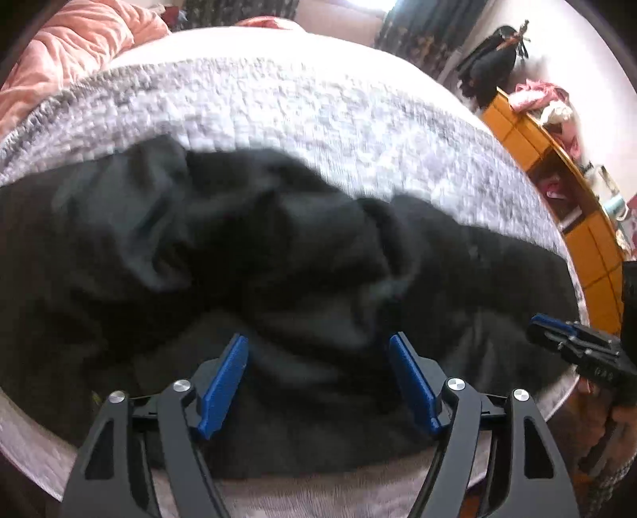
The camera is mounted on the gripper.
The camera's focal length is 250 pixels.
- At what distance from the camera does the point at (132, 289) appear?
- 4.0 inches
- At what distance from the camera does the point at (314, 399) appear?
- 4.9 inches
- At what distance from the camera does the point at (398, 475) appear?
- 5.1 inches
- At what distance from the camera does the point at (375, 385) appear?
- 5.2 inches
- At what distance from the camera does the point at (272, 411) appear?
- 4.7 inches
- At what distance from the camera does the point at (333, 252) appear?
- 5.4 inches
